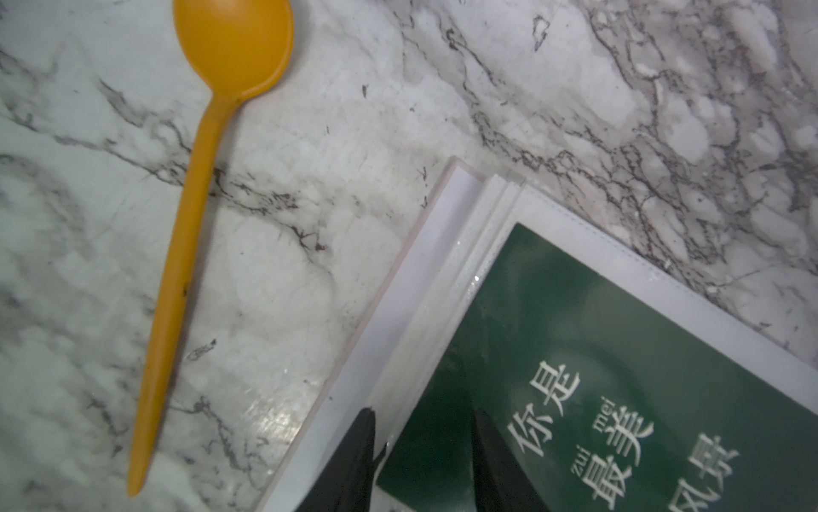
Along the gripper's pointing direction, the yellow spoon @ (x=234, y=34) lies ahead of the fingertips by 0.063m.
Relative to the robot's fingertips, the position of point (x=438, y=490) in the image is lower.
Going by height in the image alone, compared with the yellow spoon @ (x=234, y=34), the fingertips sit lower.
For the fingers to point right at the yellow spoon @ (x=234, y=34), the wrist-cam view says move up.
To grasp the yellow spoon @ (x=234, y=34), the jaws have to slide left.
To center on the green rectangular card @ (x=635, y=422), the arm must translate right.
